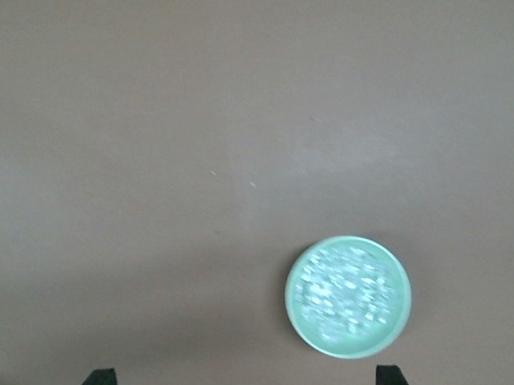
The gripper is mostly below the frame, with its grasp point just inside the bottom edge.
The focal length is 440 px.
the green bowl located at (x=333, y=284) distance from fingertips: 35.7 cm.
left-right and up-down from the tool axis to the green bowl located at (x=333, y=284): Right by 8.0 cm, down by 6.1 cm.
